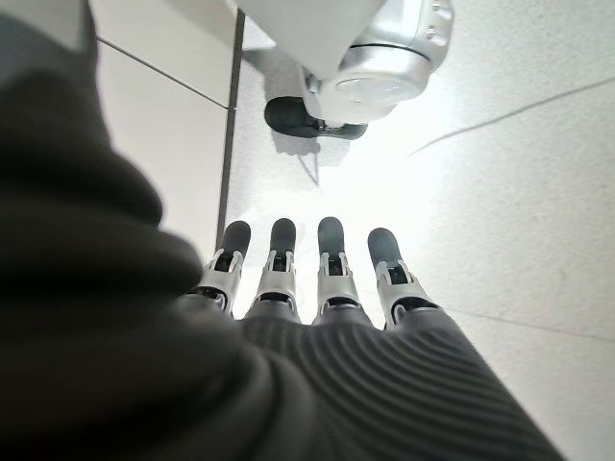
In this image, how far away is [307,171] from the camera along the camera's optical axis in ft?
1.603

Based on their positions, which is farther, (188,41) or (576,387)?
(576,387)

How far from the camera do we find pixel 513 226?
441 millimetres

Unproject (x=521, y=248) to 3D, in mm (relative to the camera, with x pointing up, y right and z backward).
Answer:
(-25, 372, -445)

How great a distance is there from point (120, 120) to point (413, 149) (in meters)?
0.403

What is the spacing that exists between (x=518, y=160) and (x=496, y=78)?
0.125m

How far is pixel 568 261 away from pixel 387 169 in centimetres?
30.8

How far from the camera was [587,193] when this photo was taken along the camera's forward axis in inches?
16.29

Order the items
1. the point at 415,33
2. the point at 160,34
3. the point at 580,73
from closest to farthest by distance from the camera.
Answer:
the point at 415,33 < the point at 160,34 < the point at 580,73

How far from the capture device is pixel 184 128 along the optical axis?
329 millimetres

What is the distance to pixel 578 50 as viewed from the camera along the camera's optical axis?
15.16 inches

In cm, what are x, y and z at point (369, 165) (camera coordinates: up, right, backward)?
(10.9, 14.2, -46.8)

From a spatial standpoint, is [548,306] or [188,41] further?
[548,306]

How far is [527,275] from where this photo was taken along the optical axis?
1.476 feet

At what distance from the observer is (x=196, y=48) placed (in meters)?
0.321

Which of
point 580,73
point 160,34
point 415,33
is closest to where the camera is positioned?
point 415,33

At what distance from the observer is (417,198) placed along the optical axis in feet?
1.514

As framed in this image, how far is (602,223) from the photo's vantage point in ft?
1.365

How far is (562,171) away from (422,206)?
0.198 metres

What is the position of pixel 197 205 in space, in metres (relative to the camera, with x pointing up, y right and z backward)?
(0.037, -0.115, -0.389)

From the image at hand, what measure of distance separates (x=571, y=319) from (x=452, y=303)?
7.05 inches

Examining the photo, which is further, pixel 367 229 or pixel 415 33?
pixel 367 229

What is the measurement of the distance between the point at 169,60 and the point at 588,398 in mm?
786
